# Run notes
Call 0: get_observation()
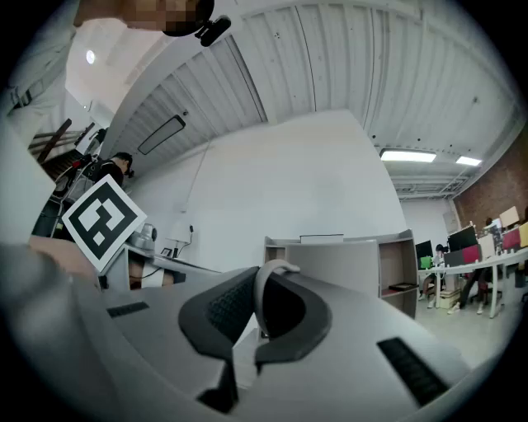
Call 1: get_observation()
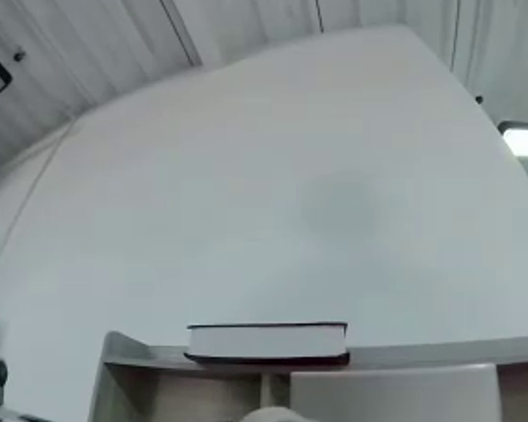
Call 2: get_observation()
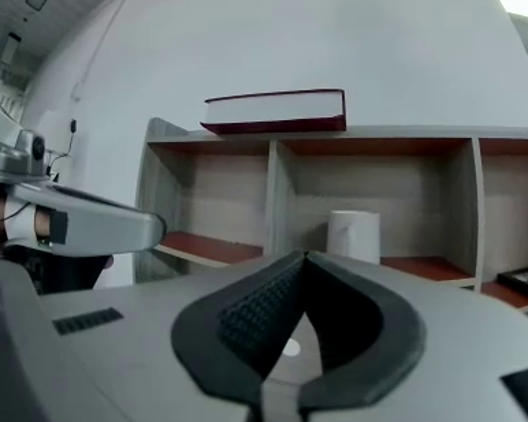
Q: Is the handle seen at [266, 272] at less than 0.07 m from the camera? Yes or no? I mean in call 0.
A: No.
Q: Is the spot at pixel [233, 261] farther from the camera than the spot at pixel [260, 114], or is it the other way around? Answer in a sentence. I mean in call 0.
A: Given the spot at pixel [233, 261] and the spot at pixel [260, 114], the farther one from the lens is the spot at pixel [260, 114].
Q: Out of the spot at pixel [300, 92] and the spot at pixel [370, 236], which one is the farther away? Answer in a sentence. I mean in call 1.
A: As for the spot at pixel [300, 92] and the spot at pixel [370, 236], the farther away is the spot at pixel [300, 92].
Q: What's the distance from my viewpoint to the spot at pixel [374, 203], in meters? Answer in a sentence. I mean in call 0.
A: In camera coordinates, the spot at pixel [374, 203] has a depth of 0.69 m.
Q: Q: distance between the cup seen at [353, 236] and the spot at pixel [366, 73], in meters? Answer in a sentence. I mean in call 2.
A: The real-world distance between the cup seen at [353, 236] and the spot at pixel [366, 73] is approximately 0.36 m.
